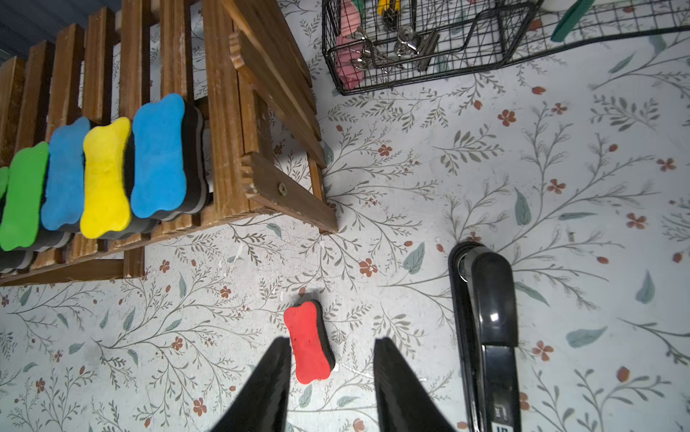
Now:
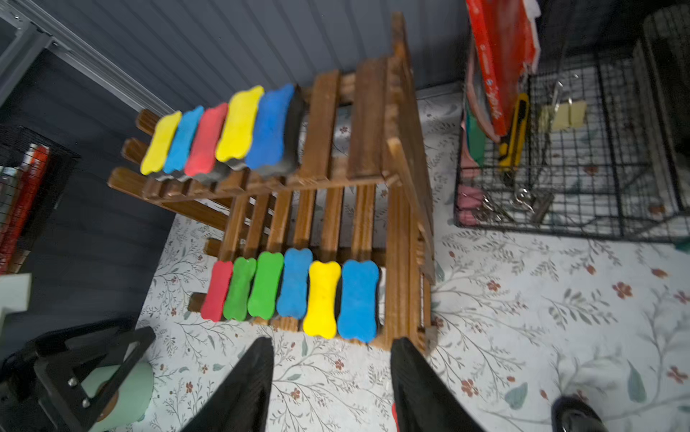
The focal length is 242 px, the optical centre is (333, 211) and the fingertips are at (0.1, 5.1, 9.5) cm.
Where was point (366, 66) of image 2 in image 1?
out of view
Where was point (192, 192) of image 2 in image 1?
out of view
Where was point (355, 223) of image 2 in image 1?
[163, 66]
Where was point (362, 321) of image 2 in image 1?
[165, 181]
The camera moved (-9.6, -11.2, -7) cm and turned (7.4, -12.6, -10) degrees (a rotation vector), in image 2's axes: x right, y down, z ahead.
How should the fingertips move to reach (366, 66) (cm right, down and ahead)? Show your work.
In image 1: out of view, so can't triangulate
Depth by eye ≈ 20.2 cm
Right of the camera ≈ 2.7 cm
Down from the camera ≈ -11.3 cm
From the fingertips = (right, down, depth) - fingertips = (2.7, -11.3, 20.2) - (0.1, 5.1, 9.5) = (2.6, -16.4, 10.7) cm
Between the fingers? no
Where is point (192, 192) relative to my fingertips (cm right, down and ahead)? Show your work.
In image 1: out of view, so can't triangulate
Depth by eye ≈ 24.8 cm
Right of the camera ≈ -14.5 cm
Down from the camera ≈ -1.8 cm
From the fingertips = (right, down, depth) - fingertips = (-14.5, -1.8, 24.8) - (0.1, 5.1, 9.5) = (-14.6, -6.9, 15.3) cm
Between the fingers? no
